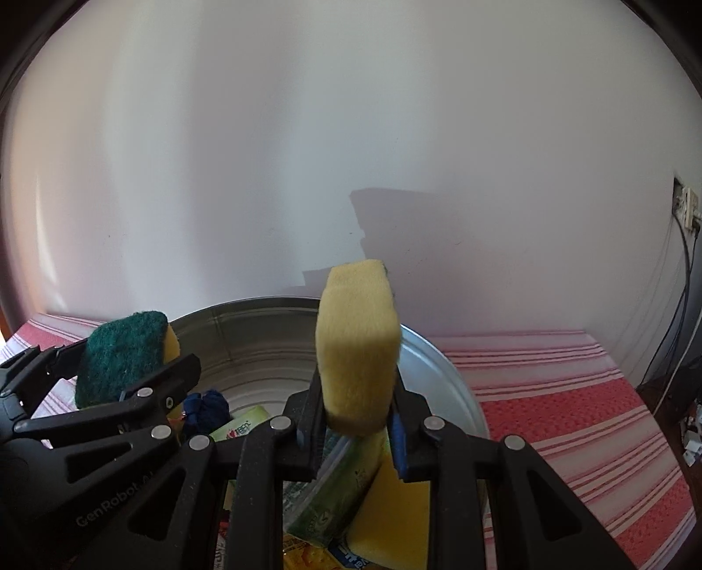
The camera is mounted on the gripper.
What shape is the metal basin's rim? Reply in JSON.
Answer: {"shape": "round"}
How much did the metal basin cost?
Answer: The photo can't show what the basin cost.
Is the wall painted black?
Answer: No, it's pale.
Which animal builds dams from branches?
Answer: The beaver
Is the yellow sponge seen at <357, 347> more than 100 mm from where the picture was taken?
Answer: no
